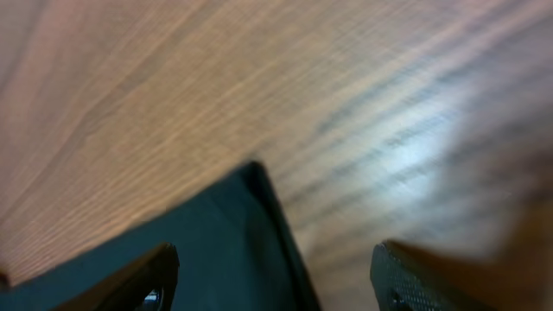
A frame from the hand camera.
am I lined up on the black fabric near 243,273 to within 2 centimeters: No.
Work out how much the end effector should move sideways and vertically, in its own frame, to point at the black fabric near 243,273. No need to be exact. Left: 1 centimeter, down: 4 centimeters.
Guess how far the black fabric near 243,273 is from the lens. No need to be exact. Around 13 centimeters.
